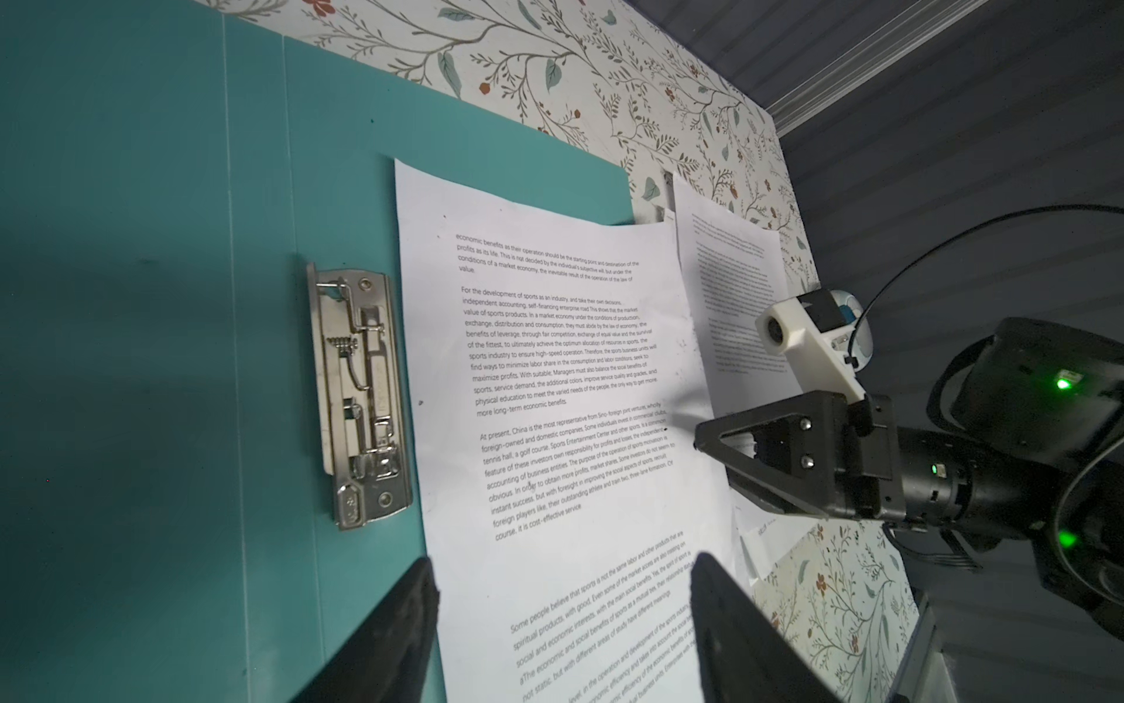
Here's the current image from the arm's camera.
**Question:** To widen the gap between the page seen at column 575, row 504 and the metal clip by moving only the metal clip, should it be shoved right or left in the image?
**Answer:** Left.

**Question:** If I pad the canvas so the metal clip ends up centred, which side needs the extra padding, left or right?
**Answer:** Left.

